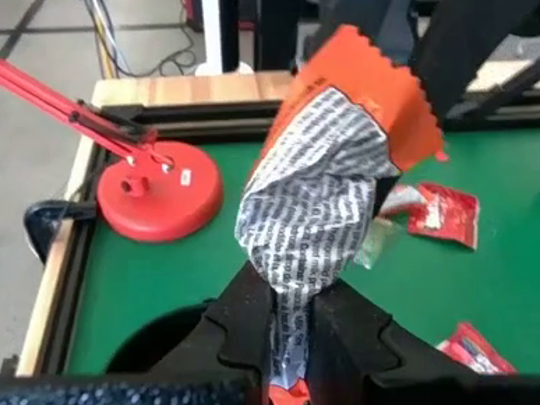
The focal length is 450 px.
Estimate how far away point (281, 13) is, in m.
0.842
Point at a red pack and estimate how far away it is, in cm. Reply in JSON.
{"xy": [445, 218], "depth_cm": 51.0}
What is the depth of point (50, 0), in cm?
301.8
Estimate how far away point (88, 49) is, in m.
2.545
